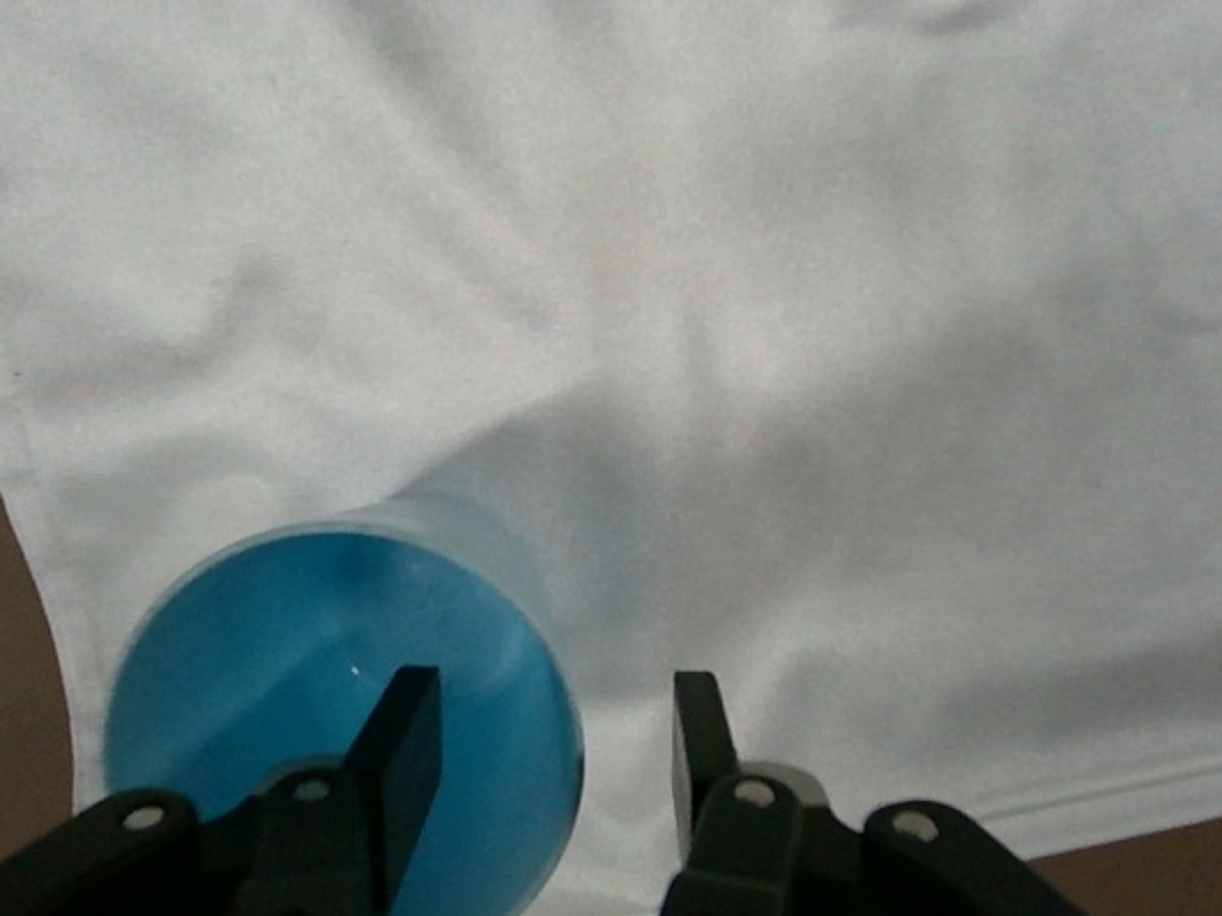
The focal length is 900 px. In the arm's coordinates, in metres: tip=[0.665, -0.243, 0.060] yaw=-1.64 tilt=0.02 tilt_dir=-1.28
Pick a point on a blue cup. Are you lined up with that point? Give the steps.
Blue cup: at (327, 733)
Where the gripper would land: (562, 656)
Gap right in the image ≈ -0.051 m
Gap up in the image ≈ -0.012 m
Image right, in the arm's axes = (cos(yaw), sin(yaw)) = (cos(-1.64), sin(-1.64)) = (-0.069, -0.998)
Image up, in the arm's axes = (-sin(yaw), cos(yaw)) = (0.998, -0.069)
Move = gap right × image right + gap up × image up = -0.051 × (-0.069, -0.998) + (-0.012) × (0.998, -0.069) = (-0.008, 0.052) m
Target = tip + move = (0.665, -0.243) + (-0.008, 0.052) = (0.657, -0.191) m
Length of the move = √((-0.008)² + 0.052²) = 0.053 m
Lined up (within 0.02 m)? 0.053 ≥ 0.02, so no
